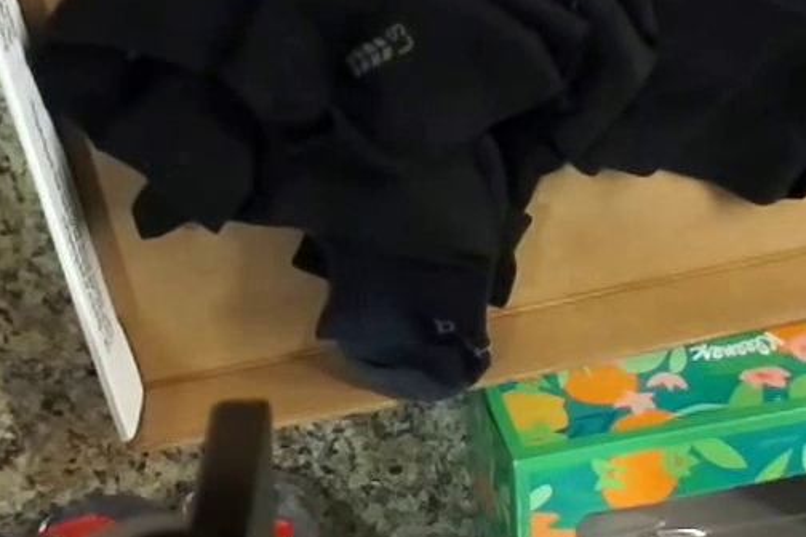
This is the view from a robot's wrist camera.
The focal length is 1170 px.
Would the smaller-looking sock near (403, 317) make it through a 5.5 in-wide passage? Answer yes or no. -> yes
Guess how far the smaller-looking sock near (403, 317) is from the lens. Roughly is fine. Tell me briefly. -> Its depth is about 18 in.
